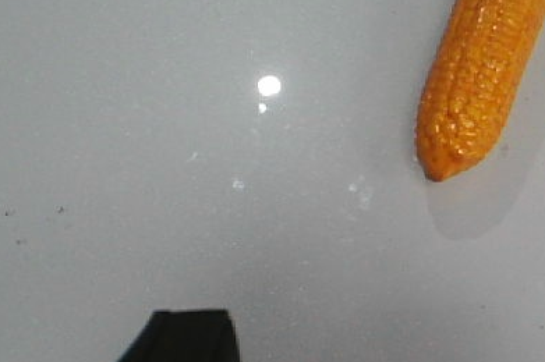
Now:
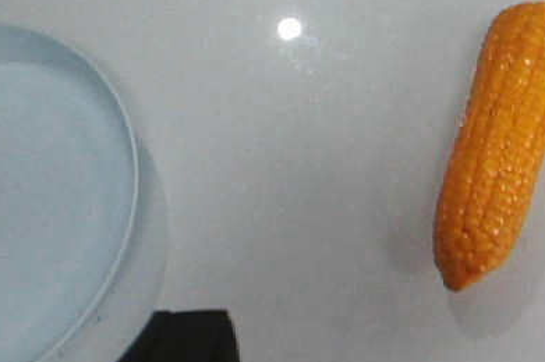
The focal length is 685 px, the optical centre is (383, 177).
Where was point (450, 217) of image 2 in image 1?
[434, 104]
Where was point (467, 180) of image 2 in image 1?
[452, 69]
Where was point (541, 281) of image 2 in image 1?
[522, 186]
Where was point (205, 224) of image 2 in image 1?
[180, 123]
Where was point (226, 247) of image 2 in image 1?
[201, 145]
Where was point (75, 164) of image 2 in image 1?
[49, 62]
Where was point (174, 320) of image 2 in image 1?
on the gripper
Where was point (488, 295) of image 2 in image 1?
[469, 198]
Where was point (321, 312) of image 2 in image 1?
[296, 209]
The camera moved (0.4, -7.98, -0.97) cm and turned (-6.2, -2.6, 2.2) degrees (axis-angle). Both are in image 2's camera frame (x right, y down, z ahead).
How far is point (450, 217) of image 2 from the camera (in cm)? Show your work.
In image 1: (434, 104)
Lens distortion: small
Corrected for the turn = (434, 104) rotated by (6.2, 2.6, -2.2) degrees = (462, 25)
Disparity in y = 25 - 217 = -192 px
Pixels from centre = 25 - 177 = -152 px
Depth = (focal length * move down - pixels from centre * move ahead) / disparity = (685 * (-7.98) - (-152) * (-0.97)) / (-192) = (-5466.3 - 147.44) / (-192) = -5613.74 / (-192) = 29.2 cm
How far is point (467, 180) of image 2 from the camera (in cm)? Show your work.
In image 1: (452, 69)
Lens distortion: small
Corrected for the turn = (452, 69) rotated by (6.2, 2.6, -2.2) degrees = (480, -13)
Disparity in y = -13 - 180 = -193 px
Pixels from centre = -13 - 177 = -190 px
Depth = (focal length * move down - pixels from centre * move ahead) / disparity = (685 * (-7.98) - (-190) * (-0.97)) / (-193) = (-5466.3 - 184.3) / (-193) = -5650.6 / (-193) = 29.3 cm
